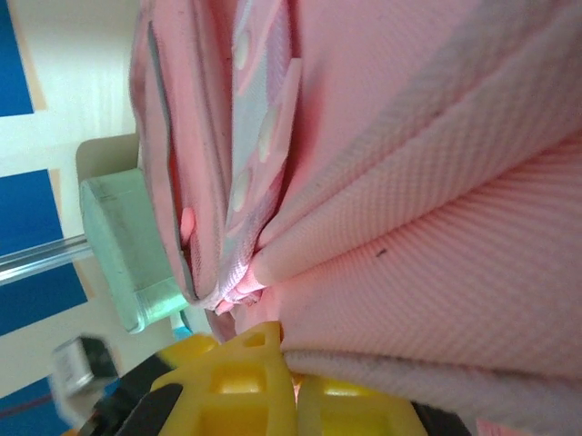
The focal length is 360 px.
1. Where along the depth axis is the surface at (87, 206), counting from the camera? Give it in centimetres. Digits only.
60.1
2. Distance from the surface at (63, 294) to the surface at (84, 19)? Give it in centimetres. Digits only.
57.0
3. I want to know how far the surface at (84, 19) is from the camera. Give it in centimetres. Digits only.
40.2
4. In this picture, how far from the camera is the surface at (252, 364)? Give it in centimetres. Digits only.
7.2
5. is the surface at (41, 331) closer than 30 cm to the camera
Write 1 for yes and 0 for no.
0
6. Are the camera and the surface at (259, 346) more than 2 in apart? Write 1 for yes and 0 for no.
1
